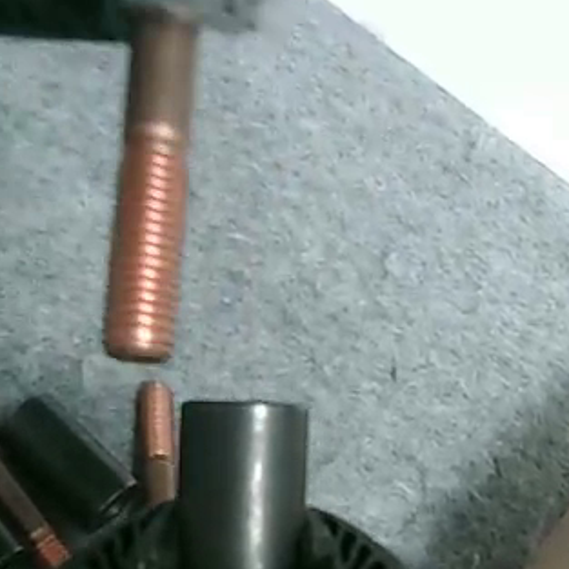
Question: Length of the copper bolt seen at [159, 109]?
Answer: Approximately 0.044 m.

